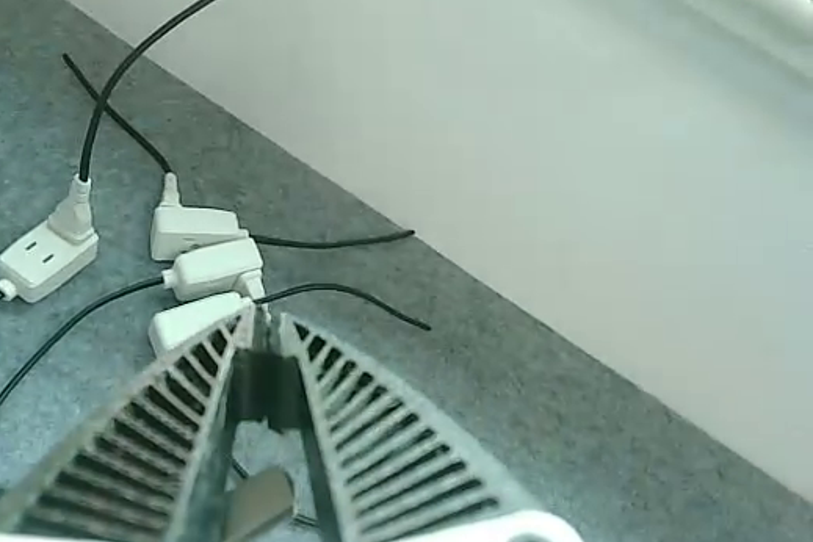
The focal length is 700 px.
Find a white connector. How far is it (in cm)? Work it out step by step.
Position in the image: (41, 260)
Endpoints: (15, 289), (90, 212)
Span in pixels = sqrt((90 - 15)**2 + (289 - 212)**2) = 107 px
True span ~ 5.0 cm
Distance from the camera = focal length * true span / span in pixels = 700 * 5.0 / 107 = 32.7 cm
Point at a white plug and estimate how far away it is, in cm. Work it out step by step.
Position in the image: (205, 271)
Endpoints: (165, 282), (261, 259)
Span in pixels = sqrt((261 - 165)**2 + (282 - 259)**2) = 99 px
True span ~ 5.3 cm
Distance from the camera = focal length * true span / span in pixels = 700 * 5.3 / 99 = 37.5 cm
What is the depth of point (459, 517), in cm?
7.7
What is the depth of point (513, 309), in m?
0.441
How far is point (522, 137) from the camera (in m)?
0.418
